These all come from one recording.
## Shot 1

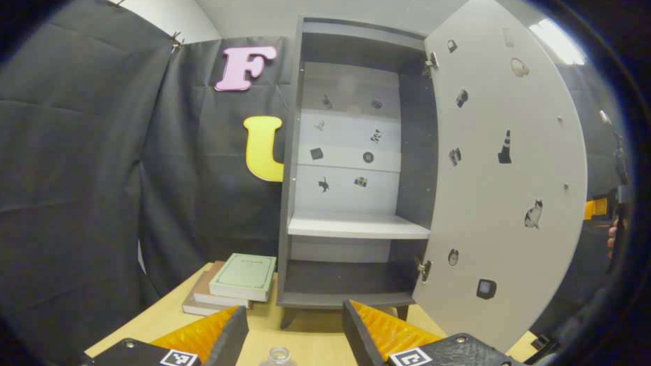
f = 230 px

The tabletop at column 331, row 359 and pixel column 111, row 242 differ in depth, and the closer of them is the tabletop at column 331, row 359.
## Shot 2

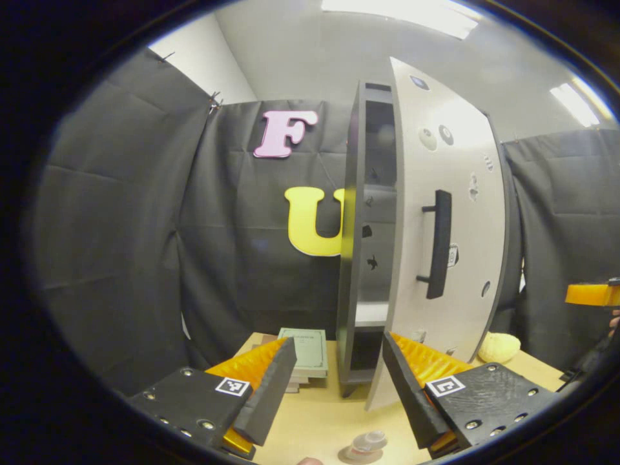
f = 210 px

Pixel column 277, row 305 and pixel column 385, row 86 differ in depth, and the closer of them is pixel column 385, row 86.
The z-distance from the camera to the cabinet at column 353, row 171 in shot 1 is 79 cm.
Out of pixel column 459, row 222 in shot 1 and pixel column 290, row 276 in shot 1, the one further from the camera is pixel column 290, row 276 in shot 1.
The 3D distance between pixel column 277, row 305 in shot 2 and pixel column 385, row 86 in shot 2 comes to 100 cm.
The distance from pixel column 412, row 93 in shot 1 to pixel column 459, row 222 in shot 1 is 51 cm.
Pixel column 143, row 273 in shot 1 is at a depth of 79 cm.
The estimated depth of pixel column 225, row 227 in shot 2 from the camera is 89 cm.
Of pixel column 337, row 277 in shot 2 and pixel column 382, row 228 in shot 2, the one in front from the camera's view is pixel column 382, row 228 in shot 2.
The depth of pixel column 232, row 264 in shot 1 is 70 cm.
